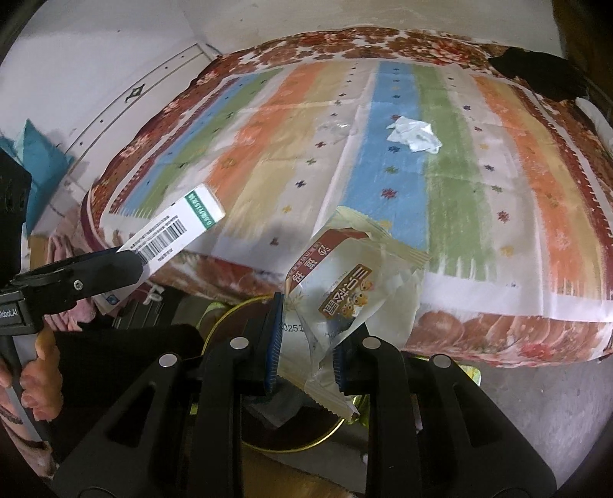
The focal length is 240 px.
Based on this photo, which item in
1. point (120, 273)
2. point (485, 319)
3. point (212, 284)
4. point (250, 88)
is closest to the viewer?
point (120, 273)

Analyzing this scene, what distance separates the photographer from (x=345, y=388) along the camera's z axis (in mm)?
66

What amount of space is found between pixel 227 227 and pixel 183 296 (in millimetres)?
830

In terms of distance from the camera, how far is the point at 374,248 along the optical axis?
0.319 ft

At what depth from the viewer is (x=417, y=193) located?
0.31 metres

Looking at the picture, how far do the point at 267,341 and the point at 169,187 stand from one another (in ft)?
1.70

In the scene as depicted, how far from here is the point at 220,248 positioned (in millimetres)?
348

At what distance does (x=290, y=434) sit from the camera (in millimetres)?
284

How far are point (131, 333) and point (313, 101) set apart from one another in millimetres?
661

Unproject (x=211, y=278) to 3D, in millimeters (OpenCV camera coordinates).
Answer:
(-162, 64, 388)

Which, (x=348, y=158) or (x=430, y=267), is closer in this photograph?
(x=430, y=267)

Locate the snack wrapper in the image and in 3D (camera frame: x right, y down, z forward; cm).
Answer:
(356, 284), at (2.0, 1.6, 8.9)

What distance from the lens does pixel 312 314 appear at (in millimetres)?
97

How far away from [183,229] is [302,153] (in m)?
0.35

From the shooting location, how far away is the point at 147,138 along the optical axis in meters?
0.74

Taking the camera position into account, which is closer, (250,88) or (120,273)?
(120,273)

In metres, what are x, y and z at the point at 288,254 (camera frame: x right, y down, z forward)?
(-0.021, 0.016, 0.310)

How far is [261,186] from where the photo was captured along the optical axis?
39.7 cm
